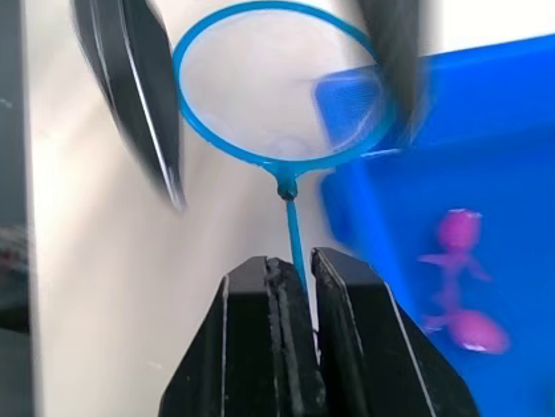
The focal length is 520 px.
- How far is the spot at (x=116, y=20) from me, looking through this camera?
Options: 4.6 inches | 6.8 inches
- 4.6 inches
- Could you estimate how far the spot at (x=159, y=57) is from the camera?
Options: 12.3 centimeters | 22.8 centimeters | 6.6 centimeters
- 12.3 centimeters
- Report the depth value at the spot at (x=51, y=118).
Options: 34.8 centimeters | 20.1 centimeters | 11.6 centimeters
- 34.8 centimeters
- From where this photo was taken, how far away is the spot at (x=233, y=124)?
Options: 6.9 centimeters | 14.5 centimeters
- 14.5 centimeters
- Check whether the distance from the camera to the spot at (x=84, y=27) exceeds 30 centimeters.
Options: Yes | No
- No
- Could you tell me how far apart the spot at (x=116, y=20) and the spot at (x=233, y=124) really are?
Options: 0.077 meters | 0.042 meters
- 0.042 meters
